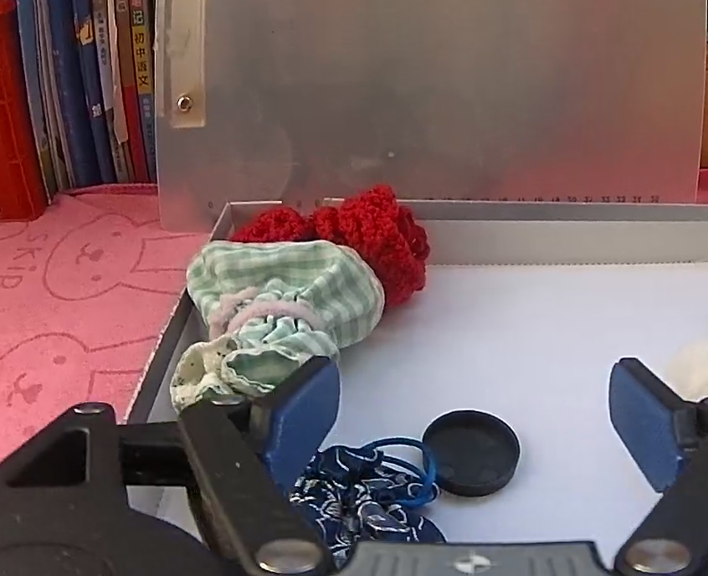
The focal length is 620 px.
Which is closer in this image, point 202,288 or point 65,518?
point 65,518

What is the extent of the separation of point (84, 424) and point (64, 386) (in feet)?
0.568

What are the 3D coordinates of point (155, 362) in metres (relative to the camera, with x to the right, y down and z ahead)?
(-0.069, 0.026, 0.209)

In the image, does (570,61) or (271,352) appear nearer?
(271,352)

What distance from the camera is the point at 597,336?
0.254m

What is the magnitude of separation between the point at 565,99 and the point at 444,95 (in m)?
0.067

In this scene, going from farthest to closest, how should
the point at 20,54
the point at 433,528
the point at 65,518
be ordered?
the point at 20,54 → the point at 433,528 → the point at 65,518

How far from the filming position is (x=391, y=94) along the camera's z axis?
0.325m

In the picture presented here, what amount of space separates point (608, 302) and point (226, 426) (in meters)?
0.221

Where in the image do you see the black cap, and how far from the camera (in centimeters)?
[471, 454], 20.6 centimeters

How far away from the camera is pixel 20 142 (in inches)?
13.38

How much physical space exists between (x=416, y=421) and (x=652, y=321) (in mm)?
120

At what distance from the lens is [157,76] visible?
320 millimetres

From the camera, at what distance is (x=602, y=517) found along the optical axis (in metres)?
0.183

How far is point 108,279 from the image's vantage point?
0.309m

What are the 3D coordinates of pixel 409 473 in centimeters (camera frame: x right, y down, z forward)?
(1.5, 5.6, 18.5)

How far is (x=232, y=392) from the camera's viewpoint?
0.175 meters

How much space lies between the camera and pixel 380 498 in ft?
0.560
